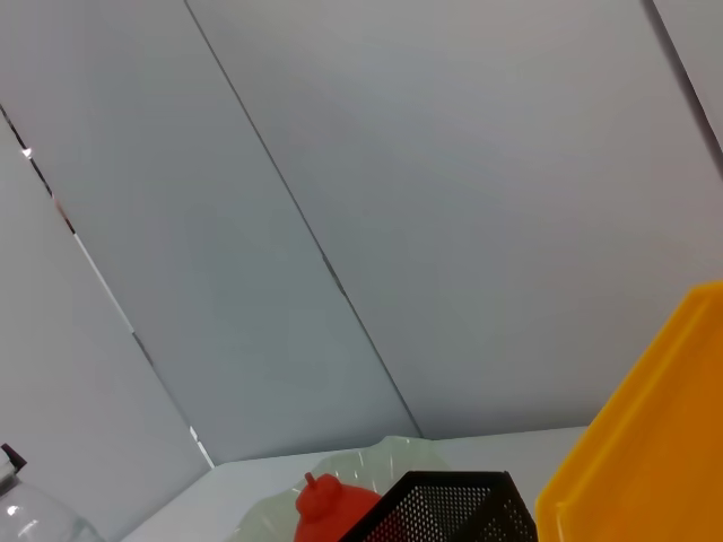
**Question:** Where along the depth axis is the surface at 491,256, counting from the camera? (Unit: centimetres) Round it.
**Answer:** around 58cm

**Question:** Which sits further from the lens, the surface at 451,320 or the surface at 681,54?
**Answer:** the surface at 451,320

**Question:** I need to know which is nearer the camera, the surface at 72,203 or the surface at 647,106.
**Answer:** the surface at 647,106

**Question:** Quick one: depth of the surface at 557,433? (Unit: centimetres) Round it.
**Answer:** around 57cm

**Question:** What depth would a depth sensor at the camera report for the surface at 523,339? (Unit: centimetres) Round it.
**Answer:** around 59cm

